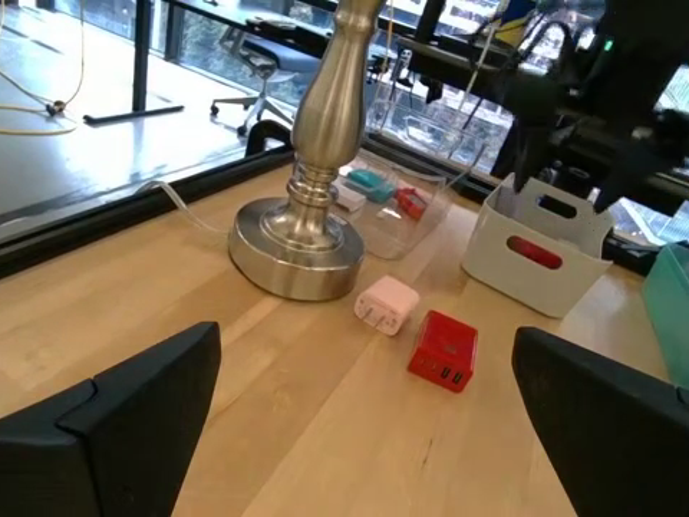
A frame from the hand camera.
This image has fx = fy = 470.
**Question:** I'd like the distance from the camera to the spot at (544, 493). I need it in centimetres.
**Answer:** It's about 31 cm away.

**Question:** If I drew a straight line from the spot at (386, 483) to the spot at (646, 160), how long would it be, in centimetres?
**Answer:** Just about 36 cm.

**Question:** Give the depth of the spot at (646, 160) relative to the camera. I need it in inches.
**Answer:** Roughly 17 in from the viewpoint.

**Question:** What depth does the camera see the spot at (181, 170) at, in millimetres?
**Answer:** 2583 mm.

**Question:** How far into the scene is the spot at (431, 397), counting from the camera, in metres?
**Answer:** It's roughly 0.36 m from the lens.

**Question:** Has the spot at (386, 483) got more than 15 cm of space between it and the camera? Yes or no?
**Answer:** Yes

